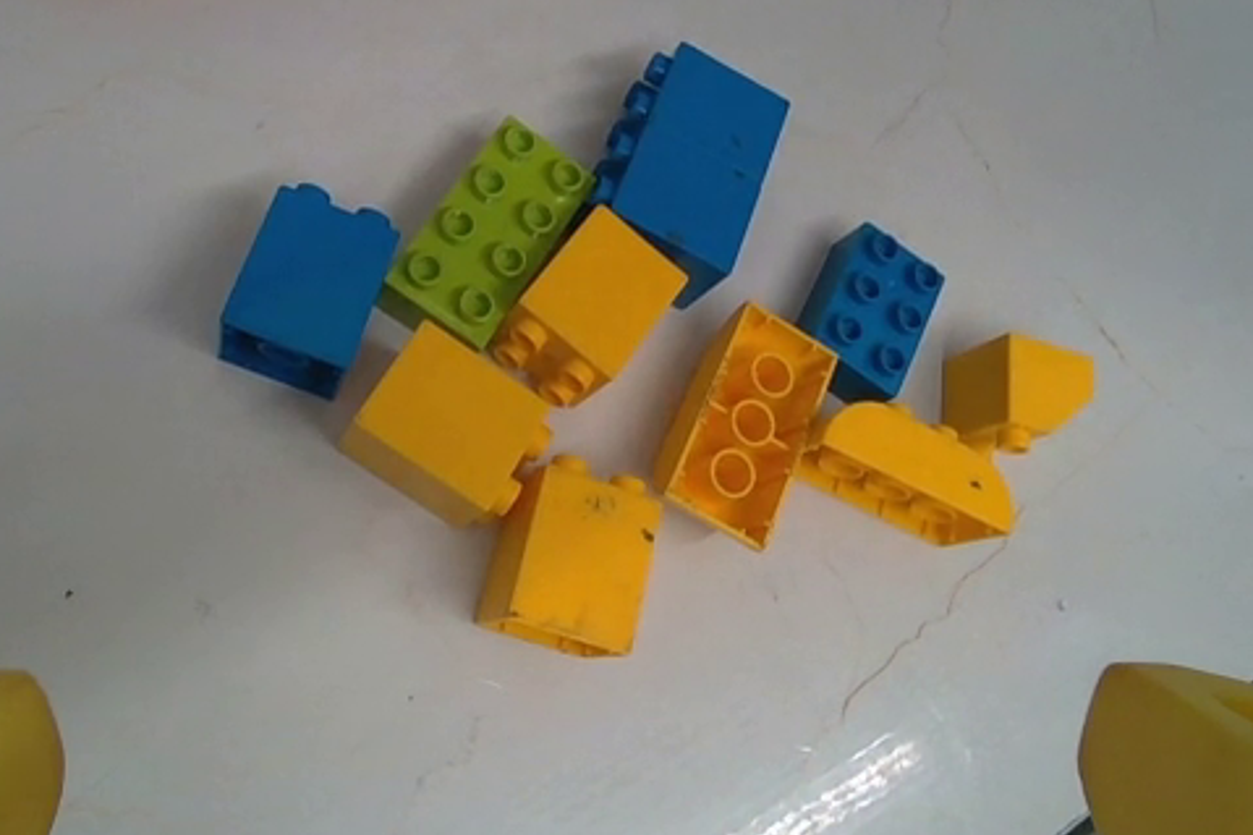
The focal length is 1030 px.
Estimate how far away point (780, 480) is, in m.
0.279
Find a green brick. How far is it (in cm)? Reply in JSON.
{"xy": [459, 276], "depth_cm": 27.0}
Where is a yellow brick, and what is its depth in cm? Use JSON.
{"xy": [610, 286], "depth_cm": 26.9}
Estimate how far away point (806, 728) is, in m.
0.283
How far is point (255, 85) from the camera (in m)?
0.290
